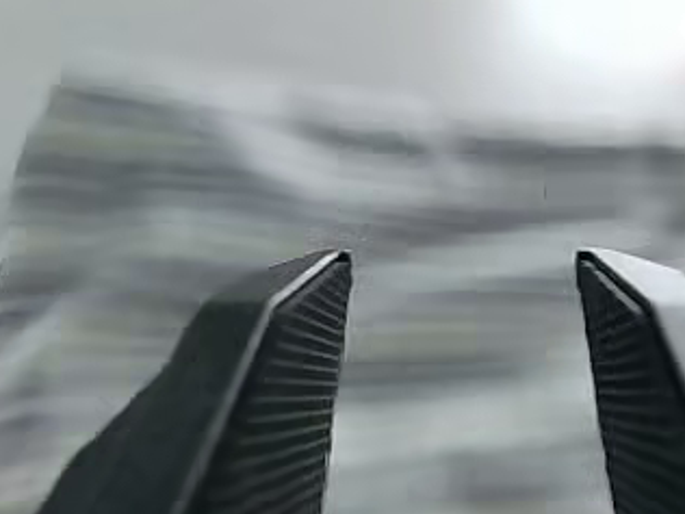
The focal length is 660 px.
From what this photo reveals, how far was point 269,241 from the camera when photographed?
0.775 feet

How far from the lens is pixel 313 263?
9.1cm

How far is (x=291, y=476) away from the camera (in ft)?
0.251

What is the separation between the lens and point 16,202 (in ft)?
0.766

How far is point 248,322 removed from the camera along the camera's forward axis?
74 mm

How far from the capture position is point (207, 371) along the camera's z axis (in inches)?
2.73

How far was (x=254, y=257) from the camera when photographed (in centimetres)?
23.1
